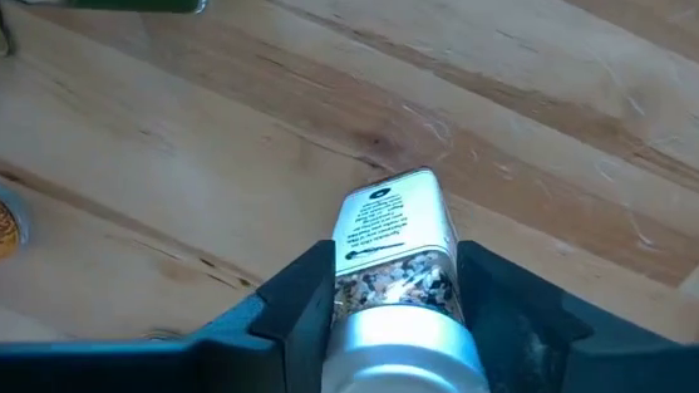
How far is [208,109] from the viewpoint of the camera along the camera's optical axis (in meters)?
0.184

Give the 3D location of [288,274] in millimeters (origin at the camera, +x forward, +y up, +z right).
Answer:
(83, -16, -12)

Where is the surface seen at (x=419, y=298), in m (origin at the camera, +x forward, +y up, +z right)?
(0.098, -0.024, 0.017)

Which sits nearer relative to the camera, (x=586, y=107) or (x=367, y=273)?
(x=367, y=273)

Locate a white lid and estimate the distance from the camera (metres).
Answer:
[405,359], 0.090 metres

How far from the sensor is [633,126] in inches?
6.44

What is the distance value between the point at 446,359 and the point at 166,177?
165 mm

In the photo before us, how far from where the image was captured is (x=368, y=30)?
0.162 metres

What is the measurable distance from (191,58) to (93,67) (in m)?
0.047

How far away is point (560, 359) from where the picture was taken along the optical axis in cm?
6.0

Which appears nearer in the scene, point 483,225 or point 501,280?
point 501,280

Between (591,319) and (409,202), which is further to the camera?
(409,202)

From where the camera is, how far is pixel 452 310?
0.095 metres

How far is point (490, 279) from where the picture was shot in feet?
0.271

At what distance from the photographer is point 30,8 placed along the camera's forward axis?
17.5cm

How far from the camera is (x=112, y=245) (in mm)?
222

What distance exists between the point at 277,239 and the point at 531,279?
0.481ft

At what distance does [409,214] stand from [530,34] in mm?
88
